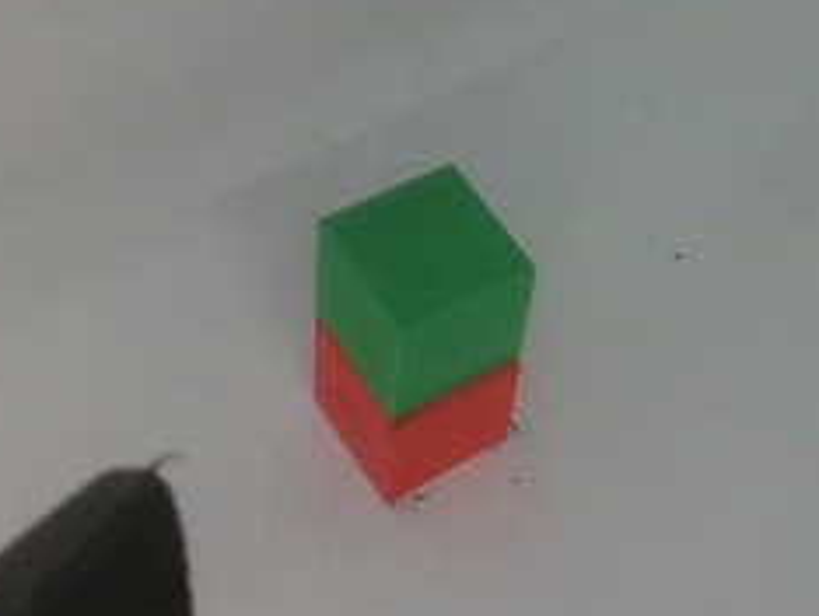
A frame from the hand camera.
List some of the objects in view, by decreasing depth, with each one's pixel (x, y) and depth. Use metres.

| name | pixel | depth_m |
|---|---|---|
| red cube | [400, 456] | 0.520 |
| green cube | [418, 281] | 0.475 |

